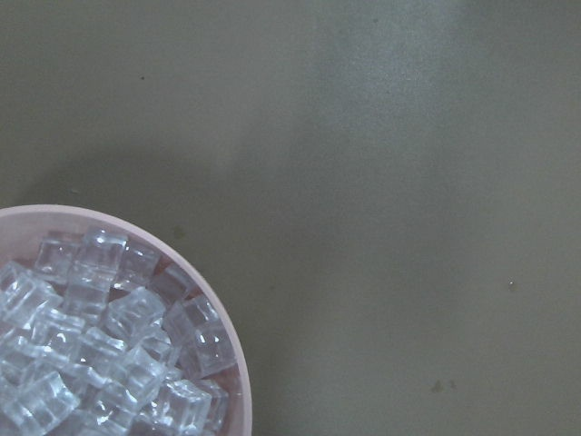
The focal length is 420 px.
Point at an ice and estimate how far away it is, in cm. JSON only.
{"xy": [140, 259], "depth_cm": 24.6}
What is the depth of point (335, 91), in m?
0.304
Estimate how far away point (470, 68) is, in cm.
30.5
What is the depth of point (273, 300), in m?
0.295
